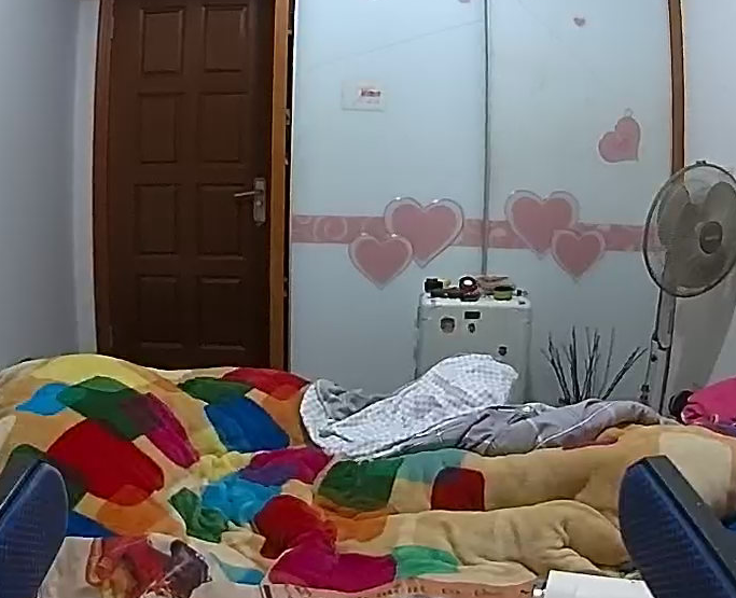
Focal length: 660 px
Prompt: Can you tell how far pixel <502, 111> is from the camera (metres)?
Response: ~2.293 m.

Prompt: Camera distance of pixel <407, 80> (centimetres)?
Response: ~227.3 cm.

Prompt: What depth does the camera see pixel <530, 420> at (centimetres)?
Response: ~105.6 cm.

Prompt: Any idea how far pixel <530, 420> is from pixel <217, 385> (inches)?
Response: ~25.0 in.

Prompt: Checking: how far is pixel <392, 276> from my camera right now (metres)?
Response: ~2.381 m.

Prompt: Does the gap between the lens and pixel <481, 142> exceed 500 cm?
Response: Nope.

